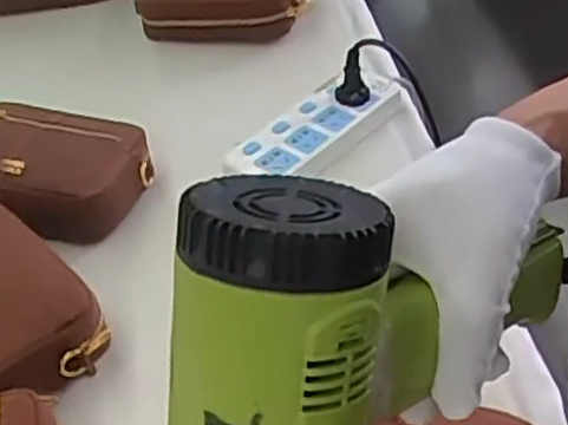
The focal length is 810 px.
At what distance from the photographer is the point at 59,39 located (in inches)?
39.55

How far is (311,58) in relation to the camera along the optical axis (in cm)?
98.7

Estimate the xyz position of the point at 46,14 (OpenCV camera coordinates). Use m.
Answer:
(-0.290, -0.241, 1.008)

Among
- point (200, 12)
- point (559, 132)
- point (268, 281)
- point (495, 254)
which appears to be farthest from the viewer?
point (200, 12)

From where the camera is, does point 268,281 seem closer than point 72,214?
Yes

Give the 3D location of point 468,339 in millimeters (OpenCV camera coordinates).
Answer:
(70, 48, 306)

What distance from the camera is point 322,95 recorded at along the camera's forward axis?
0.808 meters

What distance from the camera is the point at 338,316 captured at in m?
0.243

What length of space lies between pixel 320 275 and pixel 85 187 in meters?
0.493

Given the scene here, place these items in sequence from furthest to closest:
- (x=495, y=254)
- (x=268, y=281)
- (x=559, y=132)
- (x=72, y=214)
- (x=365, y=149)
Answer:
(x=365, y=149) → (x=72, y=214) → (x=559, y=132) → (x=495, y=254) → (x=268, y=281)

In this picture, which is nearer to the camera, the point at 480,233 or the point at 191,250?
the point at 191,250

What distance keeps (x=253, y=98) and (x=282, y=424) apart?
29.87 inches

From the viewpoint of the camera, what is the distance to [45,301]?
59.3cm

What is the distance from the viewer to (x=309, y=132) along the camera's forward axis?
776mm

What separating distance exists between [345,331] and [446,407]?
8.9cm

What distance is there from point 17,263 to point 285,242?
0.439 metres

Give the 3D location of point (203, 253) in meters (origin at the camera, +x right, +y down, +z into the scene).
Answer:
(-0.024, 0.012, 0.244)

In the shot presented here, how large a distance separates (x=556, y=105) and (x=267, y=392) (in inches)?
7.56

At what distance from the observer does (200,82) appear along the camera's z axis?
38.21 inches

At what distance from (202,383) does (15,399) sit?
0.320 m

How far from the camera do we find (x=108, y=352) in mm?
636

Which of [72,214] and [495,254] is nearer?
[495,254]

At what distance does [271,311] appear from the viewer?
23.9 centimetres
